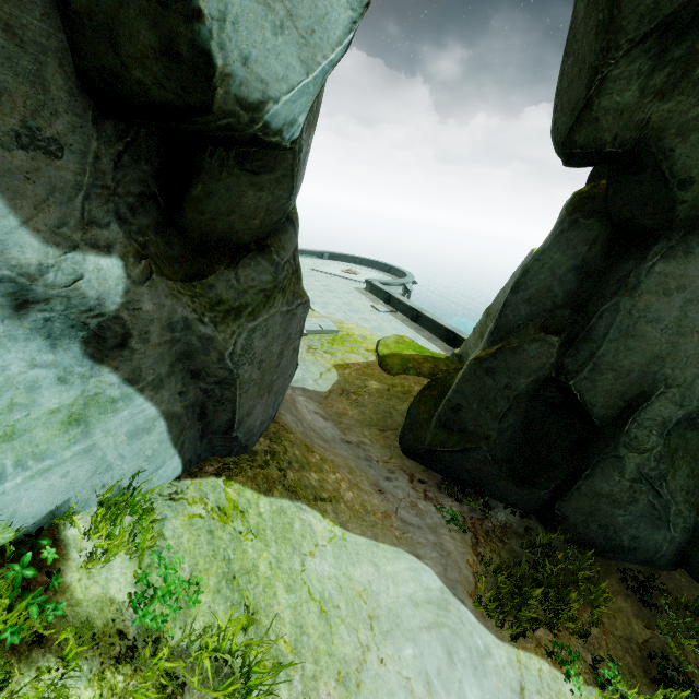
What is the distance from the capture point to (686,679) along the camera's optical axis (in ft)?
17.7

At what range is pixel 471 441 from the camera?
24.2 feet

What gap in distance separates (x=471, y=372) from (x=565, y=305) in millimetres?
2168

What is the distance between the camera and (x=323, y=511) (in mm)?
4961

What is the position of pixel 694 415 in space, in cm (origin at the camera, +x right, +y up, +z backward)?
(582, -112, -590)

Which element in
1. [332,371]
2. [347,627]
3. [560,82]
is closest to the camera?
[347,627]

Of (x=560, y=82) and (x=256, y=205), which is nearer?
(x=256, y=205)

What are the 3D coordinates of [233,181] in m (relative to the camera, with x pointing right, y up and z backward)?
(-1.00, 1.44, -3.00)

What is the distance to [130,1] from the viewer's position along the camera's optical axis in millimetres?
1554

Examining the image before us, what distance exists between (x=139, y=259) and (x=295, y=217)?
230 cm

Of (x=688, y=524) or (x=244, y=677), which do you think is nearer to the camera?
(x=244, y=677)

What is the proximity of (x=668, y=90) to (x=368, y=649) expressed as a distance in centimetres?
783

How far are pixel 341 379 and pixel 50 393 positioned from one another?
9.98 metres

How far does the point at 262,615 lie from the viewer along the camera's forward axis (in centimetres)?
336

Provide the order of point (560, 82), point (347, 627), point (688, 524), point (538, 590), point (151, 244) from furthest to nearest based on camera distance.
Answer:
point (688, 524) → point (538, 590) → point (560, 82) → point (347, 627) → point (151, 244)

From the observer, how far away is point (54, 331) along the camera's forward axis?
2.46 m

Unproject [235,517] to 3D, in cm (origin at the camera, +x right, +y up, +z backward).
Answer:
(-124, -183, -381)

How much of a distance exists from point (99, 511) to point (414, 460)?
7003mm

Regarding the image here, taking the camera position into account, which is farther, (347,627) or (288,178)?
(347,627)

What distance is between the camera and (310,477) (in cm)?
536

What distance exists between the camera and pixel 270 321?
389 centimetres

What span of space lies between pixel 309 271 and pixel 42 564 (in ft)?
98.3

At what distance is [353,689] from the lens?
350 centimetres
